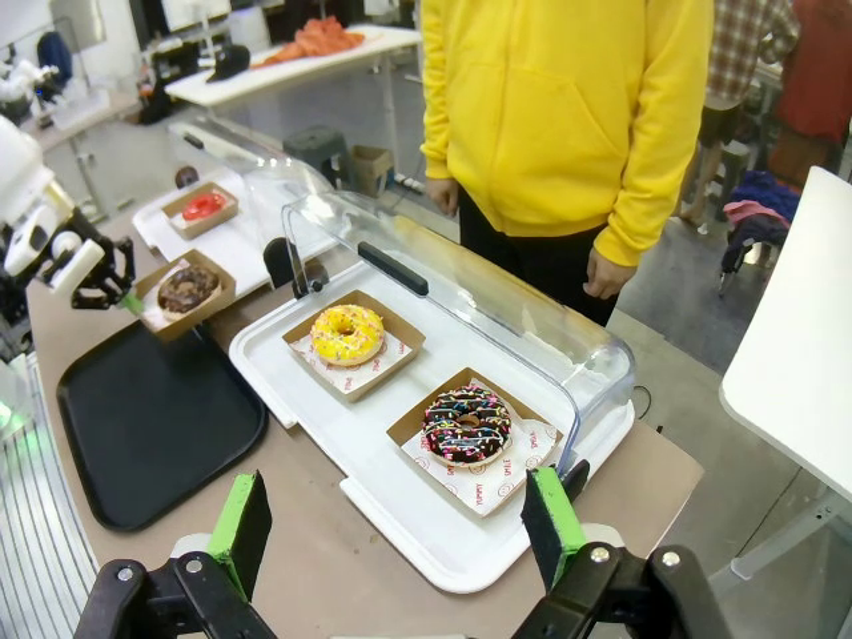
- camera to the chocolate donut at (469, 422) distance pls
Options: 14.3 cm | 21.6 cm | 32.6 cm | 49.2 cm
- 49.2 cm
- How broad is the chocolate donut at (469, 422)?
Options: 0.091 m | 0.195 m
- 0.091 m
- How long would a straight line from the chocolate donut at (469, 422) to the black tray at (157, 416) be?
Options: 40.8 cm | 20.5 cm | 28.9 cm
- 40.8 cm
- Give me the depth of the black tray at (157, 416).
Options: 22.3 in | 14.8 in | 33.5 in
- 22.3 in
